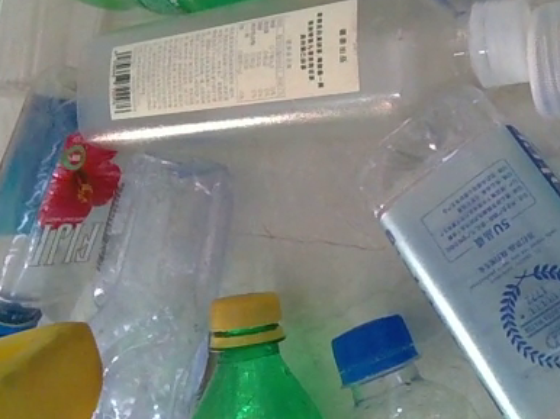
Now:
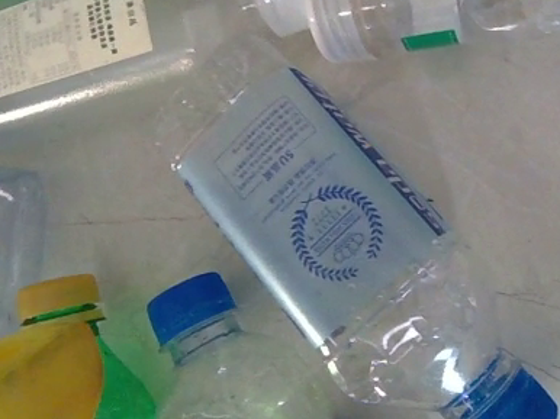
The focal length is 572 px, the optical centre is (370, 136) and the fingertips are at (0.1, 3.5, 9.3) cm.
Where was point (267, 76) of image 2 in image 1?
[484, 135]
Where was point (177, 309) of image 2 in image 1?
[364, 351]
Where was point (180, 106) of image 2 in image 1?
[389, 153]
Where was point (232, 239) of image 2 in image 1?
[433, 299]
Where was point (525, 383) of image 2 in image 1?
out of view
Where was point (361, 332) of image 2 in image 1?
out of view
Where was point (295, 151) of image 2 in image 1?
[511, 221]
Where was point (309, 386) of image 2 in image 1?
out of view
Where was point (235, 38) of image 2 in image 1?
[445, 86]
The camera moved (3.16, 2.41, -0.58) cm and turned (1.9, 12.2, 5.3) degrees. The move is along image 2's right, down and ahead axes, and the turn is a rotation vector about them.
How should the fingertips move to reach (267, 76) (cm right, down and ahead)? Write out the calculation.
Match in image 1: (484, 135)
Lens distortion: small
Without the rotation = (484, 135) rotated by (-1.9, -12.2, -5.3) degrees = (361, 149)
Shift in x = 361 - 267 = 94 px
Pixels from centre = 361 - 370 = -9 px
Depth = (focal length * move right - pixels from centre * move ahead) / shift = (572 * 3.16 - (-9) * (-0.58)) / 94 = (1807.52 - 5.22) / 94 = 1802.3 / 94 = 19.2 cm
Right of the camera = (x - centre x) * depth / focal length = (267 - 370) * 19.2 / 572 = -3.5 cm
Down from the camera = (y - centre y) * depth / focal length = (76 - 136) * 19.2 / 572 = -2.0 cm
From the fingertips = (right, down, depth) - fingertips = (-3.5, -2.0, 19.2) - (0.1, 3.5, 9.3) = (-3.6, -5.5, 9.9) cm
Between the fingers? no
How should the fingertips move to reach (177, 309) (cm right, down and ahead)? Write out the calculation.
Match in image 1: (364, 351)
Lens distortion: small
Without the rotation = (364, 351) rotated by (-1.9, -12.2, -5.3) degrees = (261, 383)
Shift in x = 261 - 177 = 84 px
Pixels from centre = 261 - 370 = -109 px
Depth = (focal length * move right - pixels from centre * move ahead) / shift = (572 * 3.16 - (-109) * (-0.58)) / 84 = (1807.52 - 63.22) / 84 = 1744.3 / 84 = 20.8 cm
Right of the camera = (x - centre x) * depth / focal length = (177 - 370) * 20.8 / 572 = -7.0 cm
Down from the camera = (y - centre y) * depth / focal length = (309 - 136) * 20.8 / 572 = 6.3 cm
From the fingertips = (right, down, depth) - fingertips = (-7.0, 6.3, 20.8) - (0.1, 3.5, 9.3) = (-7.1, 2.8, 11.5) cm
Between the fingers? no
